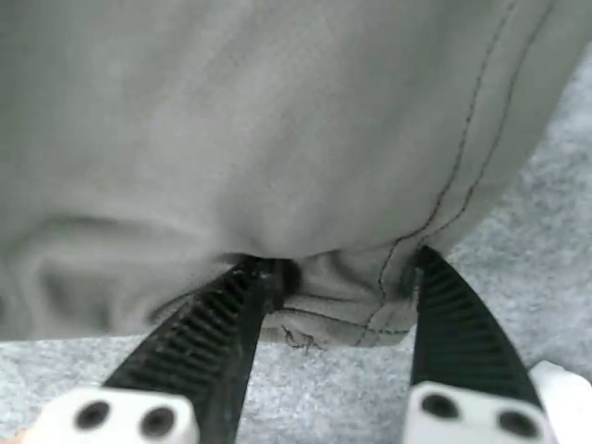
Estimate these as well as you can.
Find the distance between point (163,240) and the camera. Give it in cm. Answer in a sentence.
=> The depth of point (163,240) is 12.5 cm.
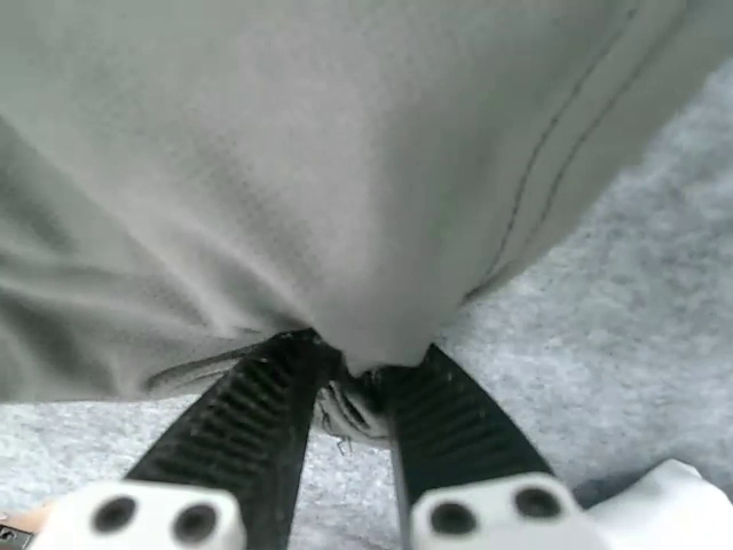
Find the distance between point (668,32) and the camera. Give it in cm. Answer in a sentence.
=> The depth of point (668,32) is 8.0 cm.
